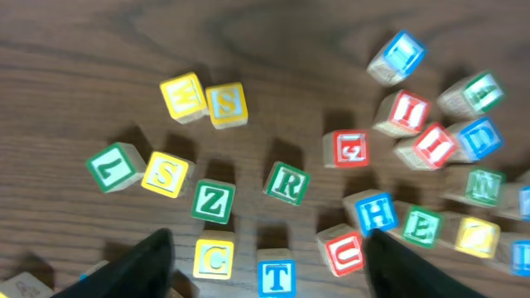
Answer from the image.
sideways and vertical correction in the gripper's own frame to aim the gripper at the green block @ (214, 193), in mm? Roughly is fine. 42 millimeters left, 54 millimeters down.
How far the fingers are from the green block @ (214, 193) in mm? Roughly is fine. 126 millimeters.
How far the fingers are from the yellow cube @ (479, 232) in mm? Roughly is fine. 230 millimeters.
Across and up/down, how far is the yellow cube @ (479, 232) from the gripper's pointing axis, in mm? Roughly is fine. 183 millimeters right, 93 millimeters down.
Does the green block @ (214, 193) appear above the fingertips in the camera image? Yes.
